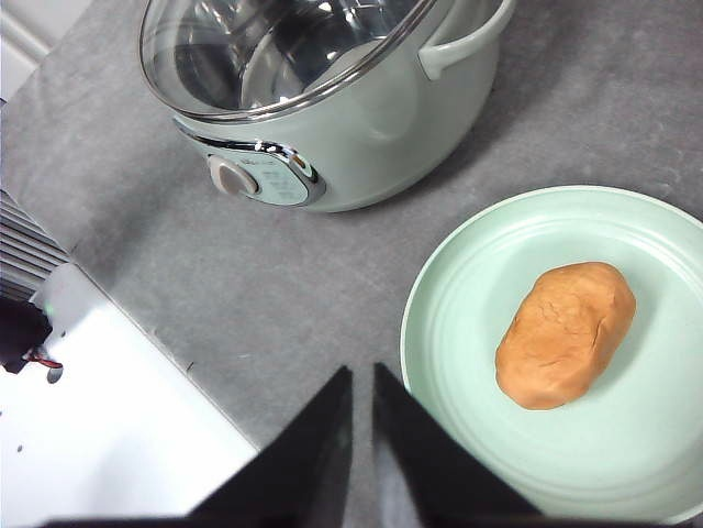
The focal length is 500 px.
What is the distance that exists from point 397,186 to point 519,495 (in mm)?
308

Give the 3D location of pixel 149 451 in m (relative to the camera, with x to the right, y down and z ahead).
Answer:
(-0.165, 0.147, 0.390)

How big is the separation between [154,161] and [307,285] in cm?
25.3

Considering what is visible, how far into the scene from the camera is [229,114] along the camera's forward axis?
1.029 ft

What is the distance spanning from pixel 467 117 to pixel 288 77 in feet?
0.600

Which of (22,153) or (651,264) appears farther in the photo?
(22,153)

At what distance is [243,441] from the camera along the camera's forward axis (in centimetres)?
36.5

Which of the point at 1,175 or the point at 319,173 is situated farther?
the point at 1,175

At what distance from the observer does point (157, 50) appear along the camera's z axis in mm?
372

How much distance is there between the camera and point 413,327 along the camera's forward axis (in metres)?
0.330

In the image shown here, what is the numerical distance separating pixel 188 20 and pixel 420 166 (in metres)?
0.224

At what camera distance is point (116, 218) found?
51.7cm

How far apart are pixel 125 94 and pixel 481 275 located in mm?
495

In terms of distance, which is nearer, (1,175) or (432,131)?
(432,131)

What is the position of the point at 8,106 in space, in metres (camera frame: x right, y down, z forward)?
(-0.495, -0.219, 0.696)

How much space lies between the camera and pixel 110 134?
57.8cm

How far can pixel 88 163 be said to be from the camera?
1.877 ft

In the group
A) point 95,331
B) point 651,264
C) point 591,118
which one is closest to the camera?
point 651,264

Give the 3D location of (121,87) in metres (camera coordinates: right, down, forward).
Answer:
(-0.292, -0.213, 0.608)

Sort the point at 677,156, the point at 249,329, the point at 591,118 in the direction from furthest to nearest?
1. the point at 249,329
2. the point at 591,118
3. the point at 677,156

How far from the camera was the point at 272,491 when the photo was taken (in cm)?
7.2

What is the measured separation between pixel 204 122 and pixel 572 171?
0.831 ft

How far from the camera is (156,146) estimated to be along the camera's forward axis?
53.7 cm
